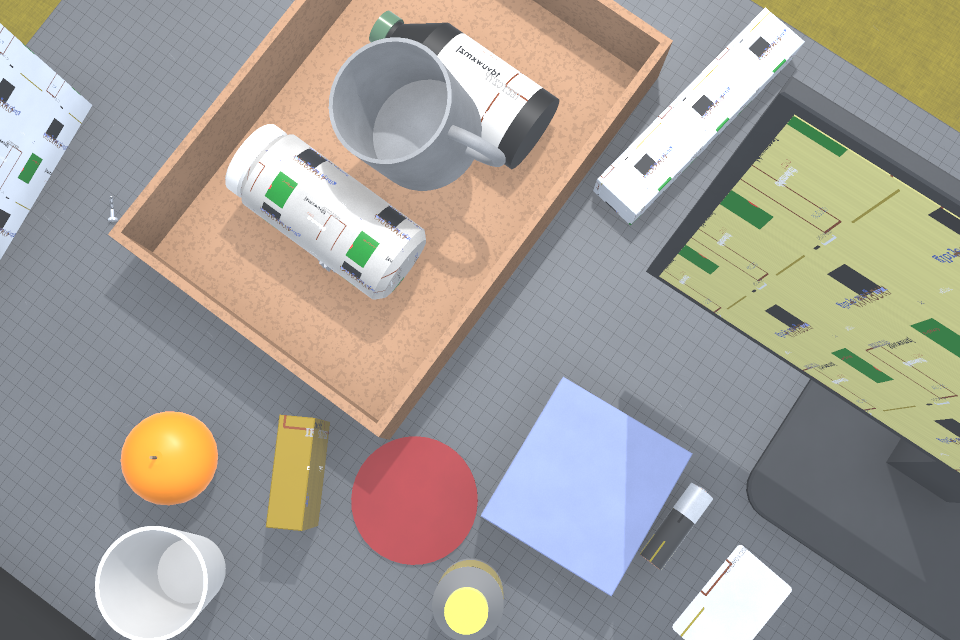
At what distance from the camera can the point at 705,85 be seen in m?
0.818

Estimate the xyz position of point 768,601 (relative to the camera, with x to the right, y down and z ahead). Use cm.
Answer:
(22.7, 22.2, 79.3)

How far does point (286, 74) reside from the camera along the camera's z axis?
33.44 inches

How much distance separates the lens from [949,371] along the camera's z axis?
50.3 cm

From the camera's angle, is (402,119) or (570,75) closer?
(402,119)

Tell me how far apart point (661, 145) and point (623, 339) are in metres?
0.160

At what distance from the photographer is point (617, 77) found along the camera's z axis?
85.6 centimetres

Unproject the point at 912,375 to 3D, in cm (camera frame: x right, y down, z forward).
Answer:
(23.3, 3.0, 54.2)

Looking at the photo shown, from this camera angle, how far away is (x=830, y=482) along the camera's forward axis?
31.37 inches

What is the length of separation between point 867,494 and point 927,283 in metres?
0.416

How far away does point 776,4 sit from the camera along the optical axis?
180.1 centimetres

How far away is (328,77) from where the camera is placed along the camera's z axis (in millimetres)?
861

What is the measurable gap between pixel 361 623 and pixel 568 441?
0.223 meters

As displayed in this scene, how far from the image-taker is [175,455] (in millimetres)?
755

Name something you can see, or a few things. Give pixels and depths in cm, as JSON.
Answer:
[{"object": "box", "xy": [586, 485], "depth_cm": 75.2}, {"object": "coaster", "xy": [414, 500], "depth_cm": 80.7}]

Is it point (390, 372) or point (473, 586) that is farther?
point (390, 372)

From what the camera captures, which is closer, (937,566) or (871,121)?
(937,566)

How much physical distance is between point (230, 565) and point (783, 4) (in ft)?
4.774
